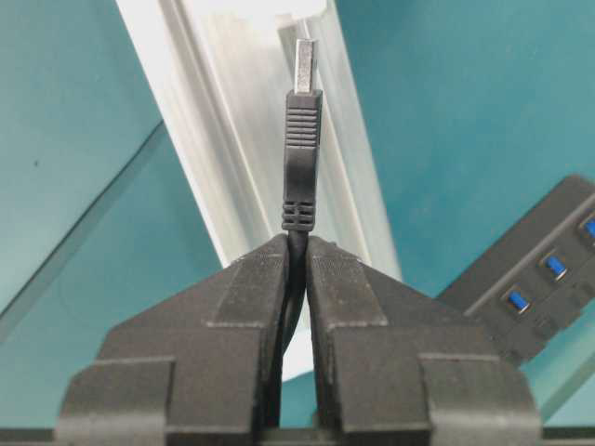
The camera is separated from the rail seen at column 233, row 139 by 206 mm.
Of the surface at column 524, row 123 and the surface at column 191, row 414, the one with the larger depth is the surface at column 524, row 123.
The depth of the surface at column 272, row 137 is 208 mm.
The distance between the camera and the surface at column 165, row 387 comes out to 72 mm.
